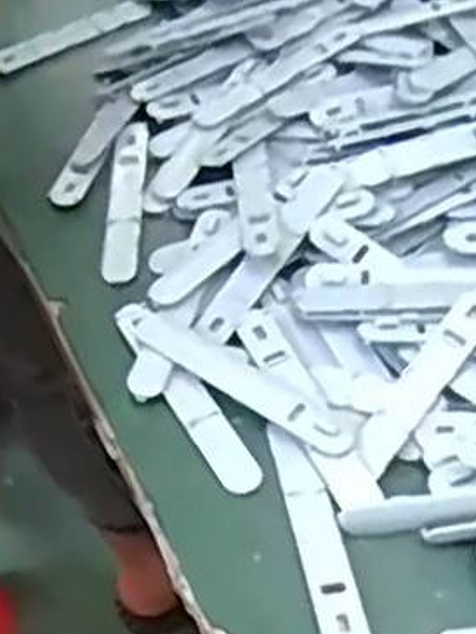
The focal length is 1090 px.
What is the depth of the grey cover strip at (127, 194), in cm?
49.2
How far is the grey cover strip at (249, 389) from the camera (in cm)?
41.5
